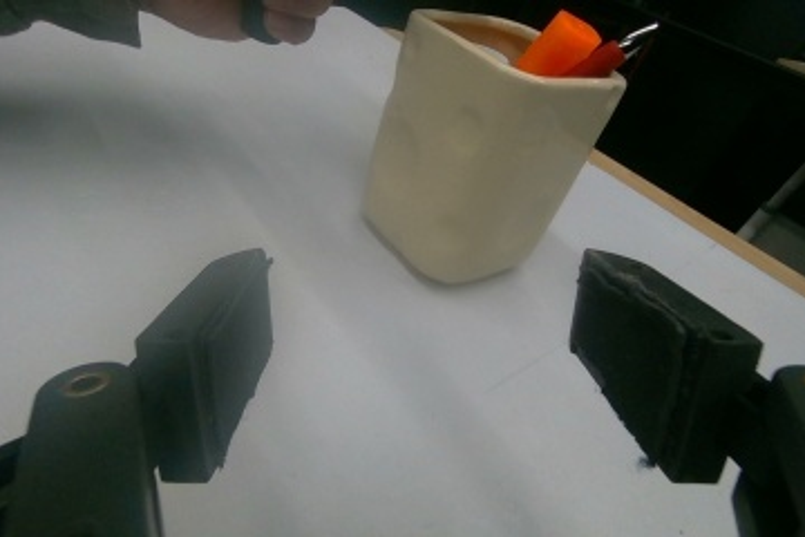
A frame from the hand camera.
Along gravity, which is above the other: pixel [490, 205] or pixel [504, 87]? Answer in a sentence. Of pixel [490, 205] and pixel [504, 87], pixel [504, 87] is higher.
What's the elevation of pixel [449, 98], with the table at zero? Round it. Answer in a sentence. Pixel [449, 98] is 9 cm above the table.
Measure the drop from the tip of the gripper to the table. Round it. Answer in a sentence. The tool tip's height over the table is 8 cm.
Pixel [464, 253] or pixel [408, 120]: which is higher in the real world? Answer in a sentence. The one that's higher is pixel [408, 120].
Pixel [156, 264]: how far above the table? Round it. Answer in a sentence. Measured up from the table, pixel [156, 264] is at 0 cm.
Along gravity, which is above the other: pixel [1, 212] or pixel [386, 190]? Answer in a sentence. The one that's higher is pixel [386, 190].
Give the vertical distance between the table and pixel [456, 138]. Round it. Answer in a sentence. Measured up from the table, pixel [456, 138] is at 8 cm.
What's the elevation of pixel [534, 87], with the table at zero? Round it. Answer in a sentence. Pixel [534, 87] is 11 cm above the table.
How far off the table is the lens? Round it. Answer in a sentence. The lens's height over the table is 15 cm.
